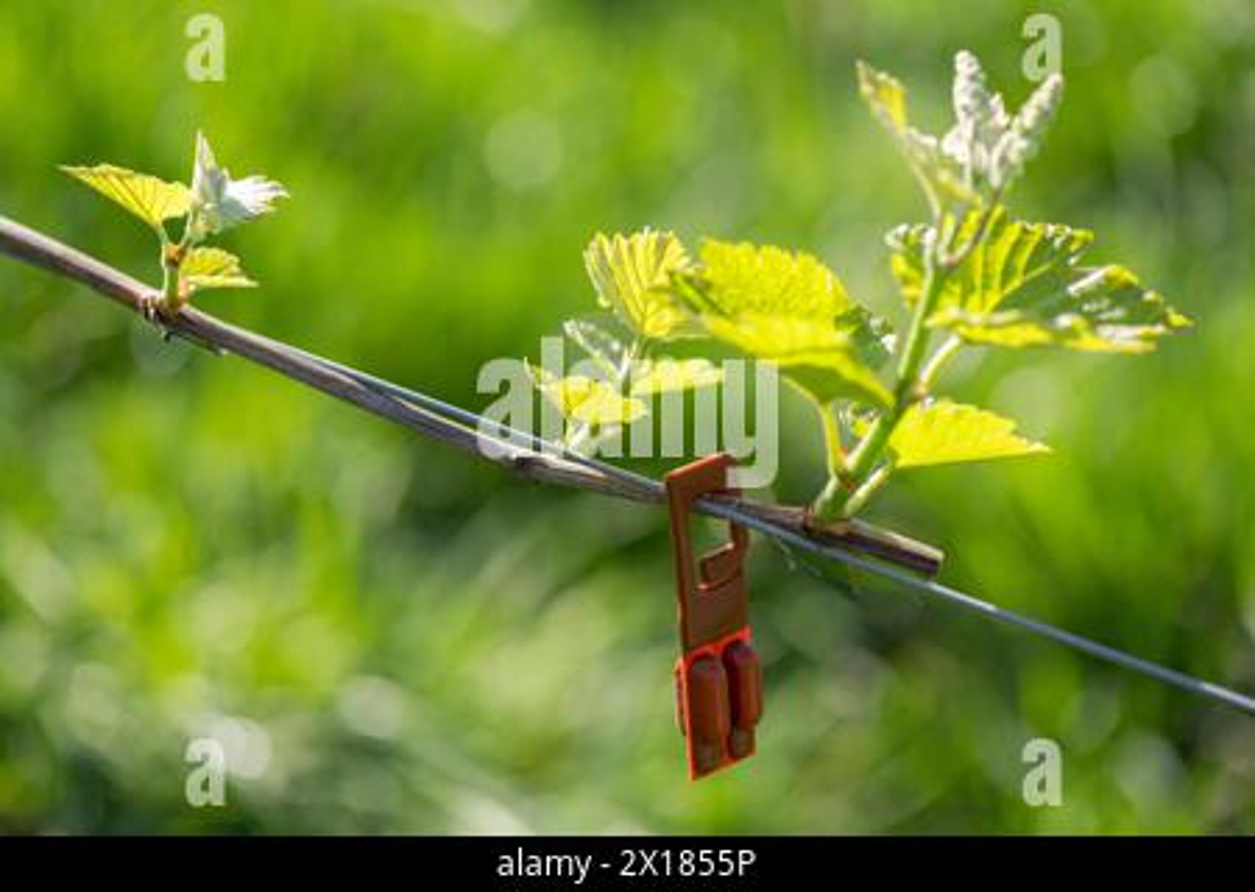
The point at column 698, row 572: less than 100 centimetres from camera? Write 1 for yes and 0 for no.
1

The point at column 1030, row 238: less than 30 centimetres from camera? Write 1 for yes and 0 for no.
0

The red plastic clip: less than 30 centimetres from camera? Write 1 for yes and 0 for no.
0

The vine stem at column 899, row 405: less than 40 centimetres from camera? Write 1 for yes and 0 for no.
0

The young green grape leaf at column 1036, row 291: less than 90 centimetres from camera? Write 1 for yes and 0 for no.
1

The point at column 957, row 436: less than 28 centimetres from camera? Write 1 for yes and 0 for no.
0

